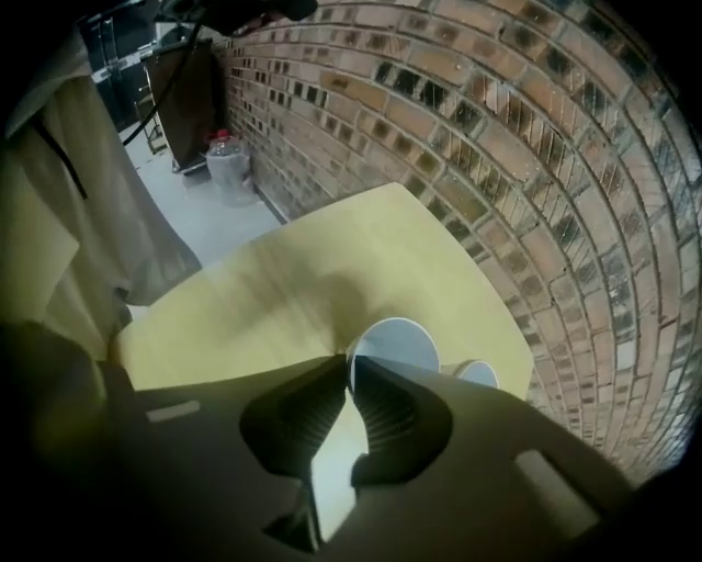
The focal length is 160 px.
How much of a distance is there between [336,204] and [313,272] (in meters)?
0.133

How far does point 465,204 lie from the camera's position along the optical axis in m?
0.282

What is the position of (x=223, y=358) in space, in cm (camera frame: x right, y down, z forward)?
(-13.6, 9.0, 14.0)

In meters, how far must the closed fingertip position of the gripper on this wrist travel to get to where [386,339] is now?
0.046

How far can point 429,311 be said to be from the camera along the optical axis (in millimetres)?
239

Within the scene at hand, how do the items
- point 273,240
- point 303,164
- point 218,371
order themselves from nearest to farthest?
point 218,371, point 273,240, point 303,164

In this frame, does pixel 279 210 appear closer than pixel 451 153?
No

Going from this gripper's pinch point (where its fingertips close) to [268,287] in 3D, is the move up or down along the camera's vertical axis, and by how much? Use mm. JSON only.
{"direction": "up", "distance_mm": 37}

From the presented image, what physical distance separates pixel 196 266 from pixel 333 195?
0.955 m

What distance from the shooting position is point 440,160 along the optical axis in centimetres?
26.8

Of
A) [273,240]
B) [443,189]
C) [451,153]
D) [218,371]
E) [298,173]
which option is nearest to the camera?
[218,371]

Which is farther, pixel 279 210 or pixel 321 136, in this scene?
pixel 279 210

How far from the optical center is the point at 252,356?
15.2 centimetres

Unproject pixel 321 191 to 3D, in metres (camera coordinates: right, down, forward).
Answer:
(-0.110, -0.312, 0.588)

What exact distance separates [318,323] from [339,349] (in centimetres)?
3.9

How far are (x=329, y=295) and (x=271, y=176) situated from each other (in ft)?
3.080

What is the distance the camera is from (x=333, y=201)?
1.886 feet

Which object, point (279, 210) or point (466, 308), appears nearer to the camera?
point (466, 308)

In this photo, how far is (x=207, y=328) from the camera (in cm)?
14.6

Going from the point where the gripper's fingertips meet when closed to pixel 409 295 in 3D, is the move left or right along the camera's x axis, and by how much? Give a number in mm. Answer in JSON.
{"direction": "right", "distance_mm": 94}

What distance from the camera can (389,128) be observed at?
292 millimetres

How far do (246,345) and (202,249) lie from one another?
3.700 feet

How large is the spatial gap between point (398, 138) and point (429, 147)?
0.239 ft

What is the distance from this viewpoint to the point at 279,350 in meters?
0.162

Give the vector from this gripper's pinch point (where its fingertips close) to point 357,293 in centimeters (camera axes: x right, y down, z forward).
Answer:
(1.5, -2.7, 10.9)

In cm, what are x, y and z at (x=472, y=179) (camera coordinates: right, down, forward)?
(22.6, -17.7, 24.5)

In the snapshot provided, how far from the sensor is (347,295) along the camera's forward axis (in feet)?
0.690
